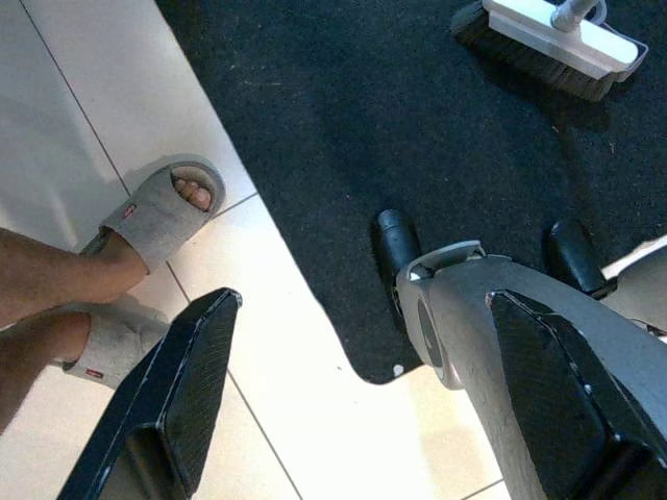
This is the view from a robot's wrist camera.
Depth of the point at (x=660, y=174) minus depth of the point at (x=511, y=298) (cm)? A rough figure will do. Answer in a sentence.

Subtracting the depth of the point at (x=511, y=298) from that of the point at (x=660, y=174) gives 50 cm.

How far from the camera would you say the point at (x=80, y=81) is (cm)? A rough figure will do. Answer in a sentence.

The point at (x=80, y=81) appears at a camera distance of 62 cm.

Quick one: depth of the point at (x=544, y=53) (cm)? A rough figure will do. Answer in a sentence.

The estimated depth of the point at (x=544, y=53) from the camera is 57 cm.

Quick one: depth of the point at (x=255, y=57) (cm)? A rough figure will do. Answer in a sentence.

The photo places the point at (x=255, y=57) at a depth of 61 cm.

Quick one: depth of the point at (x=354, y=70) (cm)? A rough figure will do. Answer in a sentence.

The camera sees the point at (x=354, y=70) at a depth of 61 cm.

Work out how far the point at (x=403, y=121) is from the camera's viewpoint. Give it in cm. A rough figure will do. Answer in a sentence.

By my estimate, the point at (x=403, y=121) is 61 cm from the camera.

